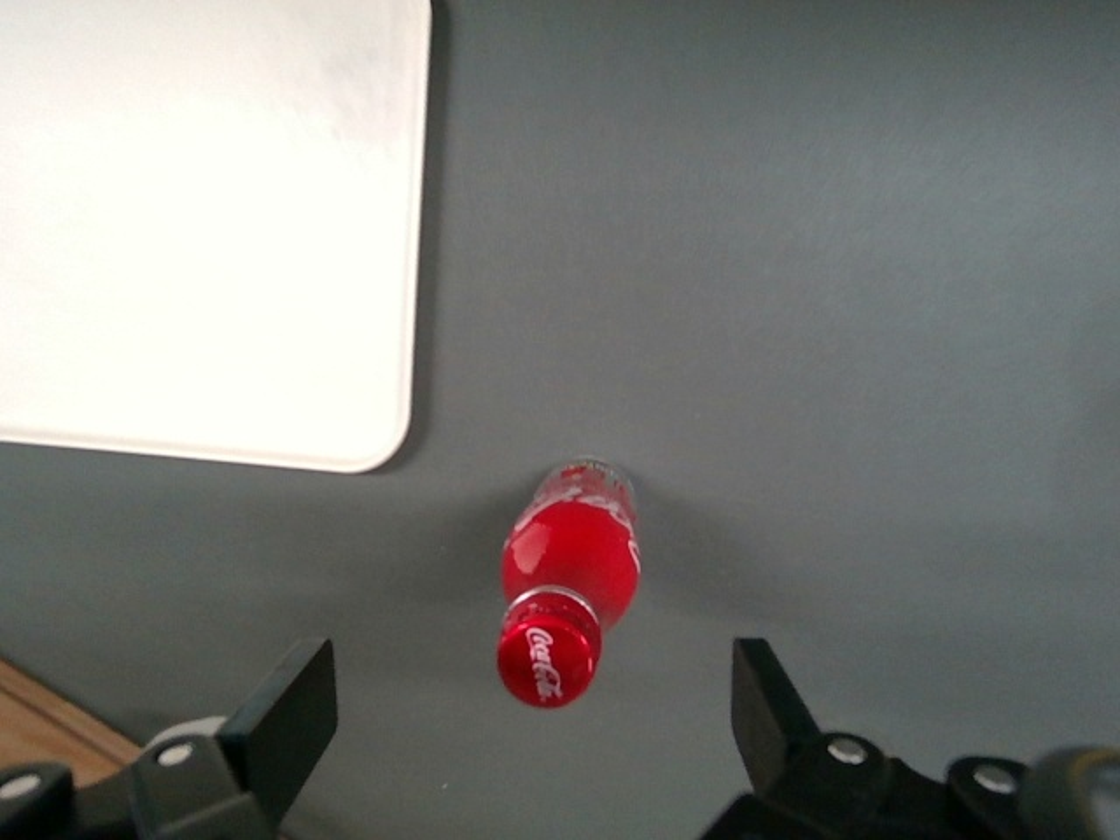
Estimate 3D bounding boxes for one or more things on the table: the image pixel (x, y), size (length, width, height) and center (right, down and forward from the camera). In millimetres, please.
1. red coca-cola bottle: [571, 562], [45, 40, 175], [7, 44, 260] mm

